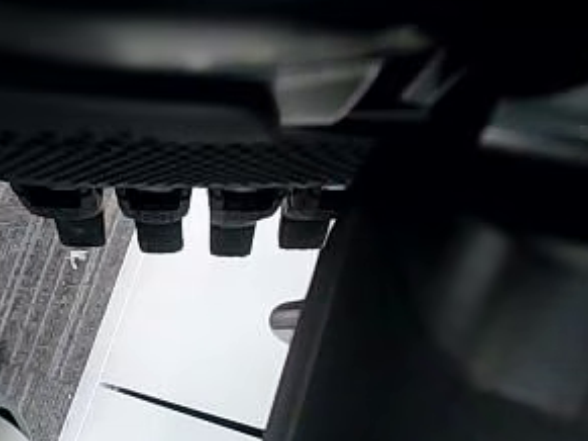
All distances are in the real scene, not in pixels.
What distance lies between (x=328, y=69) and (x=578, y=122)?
25 mm

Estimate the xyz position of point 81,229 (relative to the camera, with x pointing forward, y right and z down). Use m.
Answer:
(0.132, -0.047, 0.001)

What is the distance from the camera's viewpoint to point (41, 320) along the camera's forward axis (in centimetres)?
57.5

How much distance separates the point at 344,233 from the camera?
0.068m

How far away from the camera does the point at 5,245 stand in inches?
22.49

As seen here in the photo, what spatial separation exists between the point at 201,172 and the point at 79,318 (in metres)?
0.572

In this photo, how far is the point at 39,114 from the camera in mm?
56

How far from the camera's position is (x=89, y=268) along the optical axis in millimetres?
608

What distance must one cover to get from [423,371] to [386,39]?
28mm

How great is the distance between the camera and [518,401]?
0.055m

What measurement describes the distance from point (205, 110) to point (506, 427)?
38 mm

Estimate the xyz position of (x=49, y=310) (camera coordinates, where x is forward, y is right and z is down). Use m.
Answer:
(0.581, -0.247, 0.087)

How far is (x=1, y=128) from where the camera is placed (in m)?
0.060

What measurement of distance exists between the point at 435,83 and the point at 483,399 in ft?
0.090

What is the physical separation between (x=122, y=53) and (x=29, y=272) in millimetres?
589

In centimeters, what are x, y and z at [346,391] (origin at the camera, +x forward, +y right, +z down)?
(6.0, 0.6, 1.7)

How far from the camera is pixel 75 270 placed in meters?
0.600

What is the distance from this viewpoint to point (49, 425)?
559 mm
